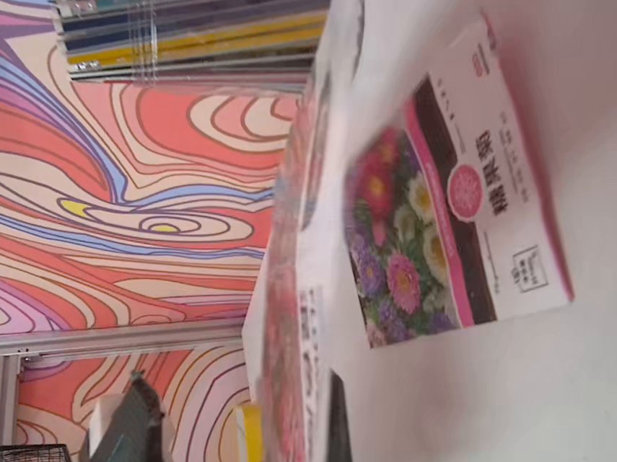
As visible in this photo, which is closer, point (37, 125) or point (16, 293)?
point (37, 125)

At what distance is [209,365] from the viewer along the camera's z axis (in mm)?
839

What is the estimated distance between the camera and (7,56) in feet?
1.384

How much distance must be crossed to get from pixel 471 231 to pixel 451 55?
0.083 m

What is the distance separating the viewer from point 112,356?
0.811 metres

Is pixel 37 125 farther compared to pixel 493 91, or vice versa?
pixel 37 125

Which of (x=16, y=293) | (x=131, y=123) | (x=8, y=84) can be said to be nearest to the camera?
(x=8, y=84)

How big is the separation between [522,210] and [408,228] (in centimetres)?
9.3

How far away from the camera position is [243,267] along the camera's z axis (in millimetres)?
737

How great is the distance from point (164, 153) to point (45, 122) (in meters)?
0.114

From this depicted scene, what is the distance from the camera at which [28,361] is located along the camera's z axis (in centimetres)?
77.2

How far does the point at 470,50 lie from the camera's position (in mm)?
235

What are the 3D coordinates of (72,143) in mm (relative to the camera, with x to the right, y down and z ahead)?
(-240, -81, 504)

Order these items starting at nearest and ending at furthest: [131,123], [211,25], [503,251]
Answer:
[503,251] → [211,25] → [131,123]

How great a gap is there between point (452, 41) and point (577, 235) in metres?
0.118

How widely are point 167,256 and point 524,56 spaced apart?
0.572 meters

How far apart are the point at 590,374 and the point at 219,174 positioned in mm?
465

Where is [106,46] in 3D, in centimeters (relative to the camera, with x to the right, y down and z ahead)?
(-12.1, -10.1, 30.1)

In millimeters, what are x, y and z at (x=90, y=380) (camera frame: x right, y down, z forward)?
(-361, 233, 780)

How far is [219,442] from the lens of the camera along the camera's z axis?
2.536 ft

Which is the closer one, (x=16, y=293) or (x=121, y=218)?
(x=121, y=218)

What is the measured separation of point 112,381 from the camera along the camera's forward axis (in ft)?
2.581

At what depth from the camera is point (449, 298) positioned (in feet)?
0.818
